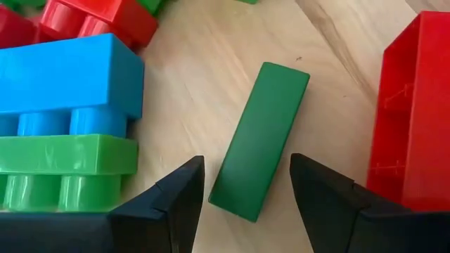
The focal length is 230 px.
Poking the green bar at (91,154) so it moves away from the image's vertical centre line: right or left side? right
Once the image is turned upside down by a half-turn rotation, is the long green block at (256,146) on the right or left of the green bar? left
